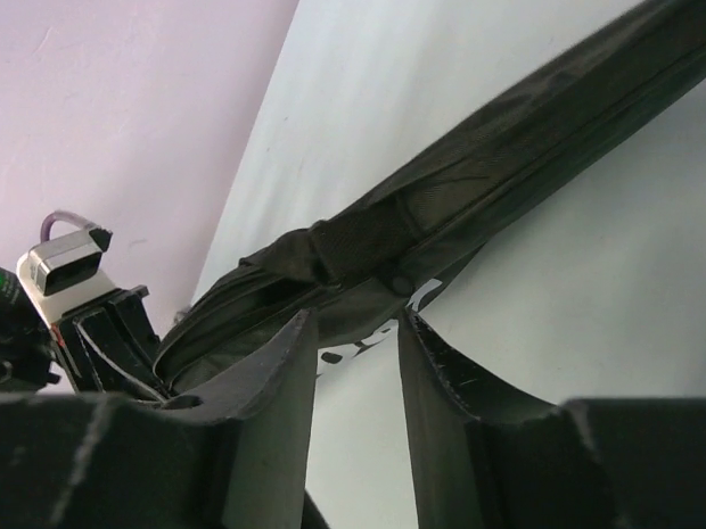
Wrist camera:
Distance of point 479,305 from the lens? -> 34.2 centimetres.
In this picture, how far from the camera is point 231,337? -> 25.0 centimetres.
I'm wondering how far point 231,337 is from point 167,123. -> 68.8 centimetres.
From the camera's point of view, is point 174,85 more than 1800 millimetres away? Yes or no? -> No.
